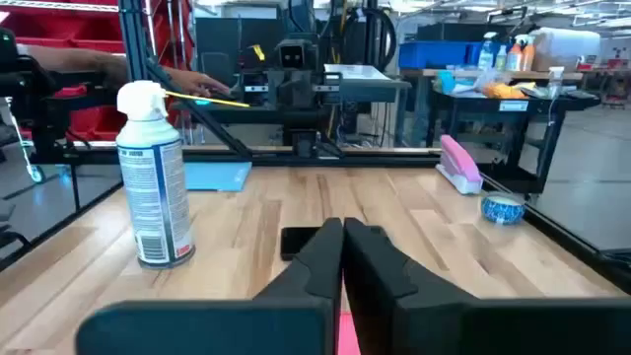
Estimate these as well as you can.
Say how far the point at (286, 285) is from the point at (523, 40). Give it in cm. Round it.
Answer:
311
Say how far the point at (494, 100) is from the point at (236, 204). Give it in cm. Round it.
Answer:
244
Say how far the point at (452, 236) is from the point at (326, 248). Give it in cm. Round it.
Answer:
46
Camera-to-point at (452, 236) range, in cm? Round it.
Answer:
48
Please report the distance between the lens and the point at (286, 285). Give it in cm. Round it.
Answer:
6
